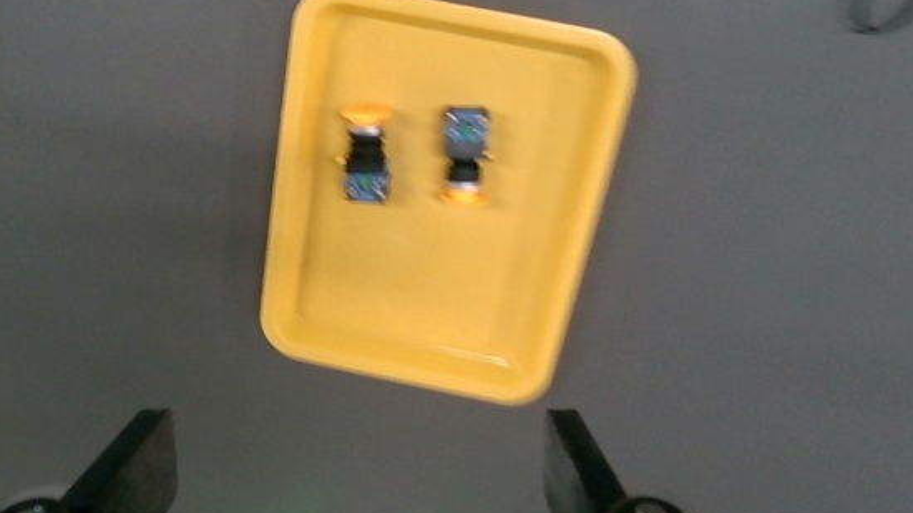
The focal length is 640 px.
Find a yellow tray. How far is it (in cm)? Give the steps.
Location: (412, 288)
Edges: (403, 380), (472, 7)
Size in the image = √((472 - 403)² + (380 - 7)²) = 379 px
True size ≈ 33.4 cm
Depth = focal length × true size / size in the image = 640 × 33.4 / 379 = 56.4 cm
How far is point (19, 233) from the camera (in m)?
0.627
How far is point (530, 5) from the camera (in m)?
0.508
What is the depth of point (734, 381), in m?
0.581
